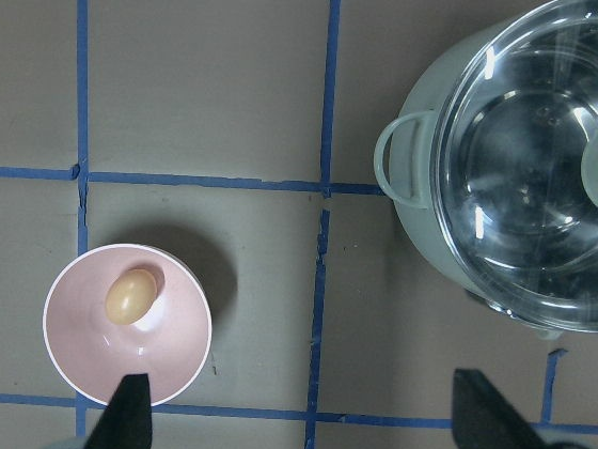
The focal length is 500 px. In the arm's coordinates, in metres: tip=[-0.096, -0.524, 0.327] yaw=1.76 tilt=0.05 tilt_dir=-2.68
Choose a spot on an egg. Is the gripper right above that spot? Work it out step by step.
Egg: pixel (131, 295)
Spot straight below the gripper: (279, 242)
Offset right in the picture: about -0.139 m
Offset up in the picture: about -0.043 m
Picture right, in the arm's axes = (cos(yaw), sin(yaw)) = (cos(1.76), sin(1.76)) = (-0.188, 0.982)
Picture up, in the arm's axes = (-sin(yaw), cos(yaw)) = (-0.982, -0.188)
Move = offset right * picture right + offset up * picture up = -0.139 * (-0.188, 0.982) + (-0.043) * (-0.982, -0.188) = (0.068, -0.128) m
Goal = tip + move = (-0.096, -0.524) + (0.068, -0.128) = (-0.028, -0.652) m
Distance to move = sqrt(0.068^2 + (-0.128)^2) = 0.145 m
Lined up (within 0.02 m)? 0.145 >= 0.02, so no
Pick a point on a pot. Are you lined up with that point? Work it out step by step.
Pot: pixel (489, 183)
Spot straight below the gripper: (279, 242)
Offset right in the picture: about 0.188 m
Offset up in the picture: about 0.056 m
Picture right, in the arm's axes = (cos(yaw), sin(yaw)) = (cos(1.76), sin(1.76)) = (-0.188, 0.982)
Picture up, in the arm's axes = (-sin(yaw), cos(yaw)) = (-0.982, -0.188)
Move = offset right * picture right + offset up * picture up = 0.188 * (-0.188, 0.982) + 0.056 * (-0.982, -0.188) = (-0.090, 0.174) m
Goal = tip + move = (-0.096, -0.524) + (-0.090, 0.174) = (-0.186, -0.350) m
Distance to move = sqrt((-0.090)^2 + 0.174^2) = 0.196 m
Lined up (within 0.02 m)? 0.196 >= 0.02, so no
